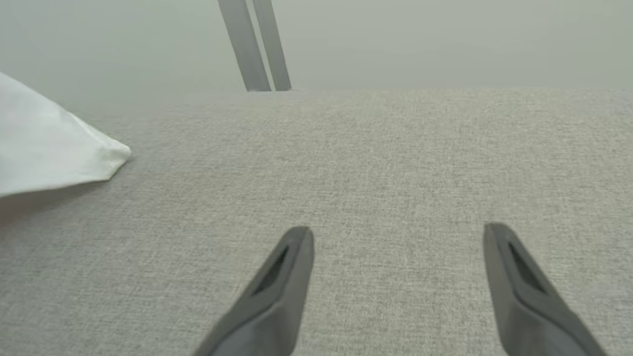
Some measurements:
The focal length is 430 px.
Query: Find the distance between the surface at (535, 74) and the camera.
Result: 61.2 cm
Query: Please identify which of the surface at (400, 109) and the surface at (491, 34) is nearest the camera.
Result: The surface at (400, 109)
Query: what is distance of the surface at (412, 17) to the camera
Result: 61.7 cm
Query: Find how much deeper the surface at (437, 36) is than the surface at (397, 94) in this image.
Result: 25.9 cm
